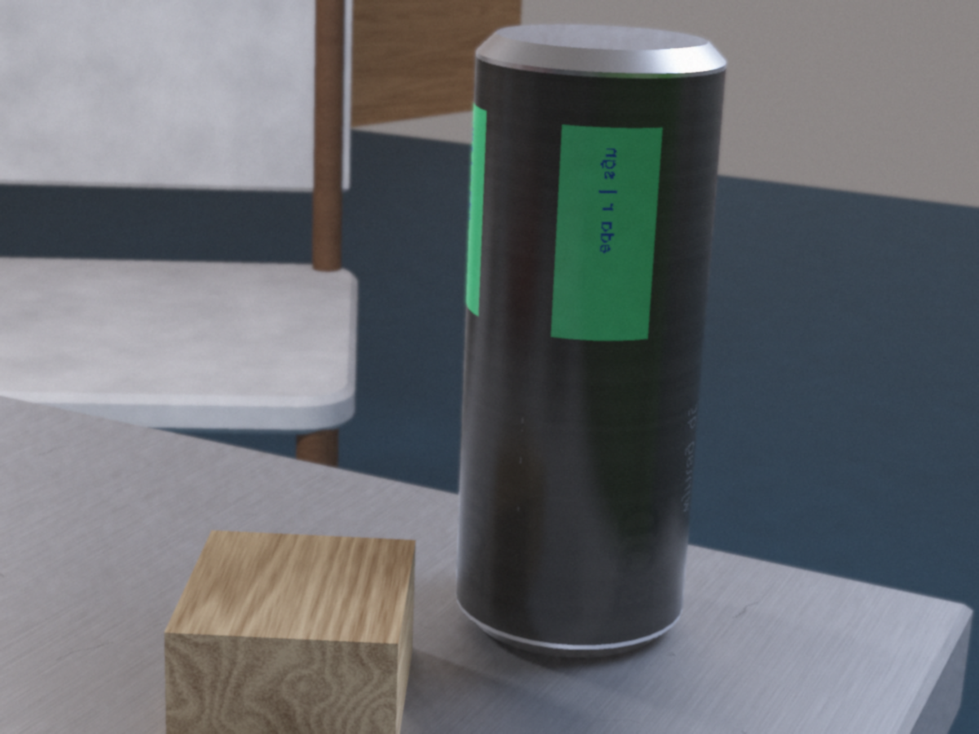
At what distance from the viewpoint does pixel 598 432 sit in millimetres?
364

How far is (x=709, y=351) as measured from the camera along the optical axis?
308.2cm

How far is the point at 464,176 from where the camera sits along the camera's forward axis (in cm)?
453.2

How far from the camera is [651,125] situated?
0.346 m

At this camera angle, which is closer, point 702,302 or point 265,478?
point 702,302

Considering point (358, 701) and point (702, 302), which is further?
point (702, 302)

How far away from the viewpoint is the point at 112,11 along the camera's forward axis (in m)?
1.589

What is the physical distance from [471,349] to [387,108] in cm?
498.1

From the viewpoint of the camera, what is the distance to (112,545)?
433 mm

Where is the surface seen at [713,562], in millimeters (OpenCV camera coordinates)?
(57, 49, 438)

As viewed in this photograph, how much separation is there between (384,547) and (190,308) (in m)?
1.176

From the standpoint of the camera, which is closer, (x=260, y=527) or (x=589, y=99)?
(x=589, y=99)

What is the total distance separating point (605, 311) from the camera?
14.02 inches

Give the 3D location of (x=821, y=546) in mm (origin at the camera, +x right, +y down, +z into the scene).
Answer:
(432, 234, 2246)

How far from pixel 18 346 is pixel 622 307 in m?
1.115

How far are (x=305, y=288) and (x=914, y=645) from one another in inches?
48.94

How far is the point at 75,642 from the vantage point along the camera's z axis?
1.252 feet

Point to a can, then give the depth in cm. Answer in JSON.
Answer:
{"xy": [585, 331], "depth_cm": 35.7}
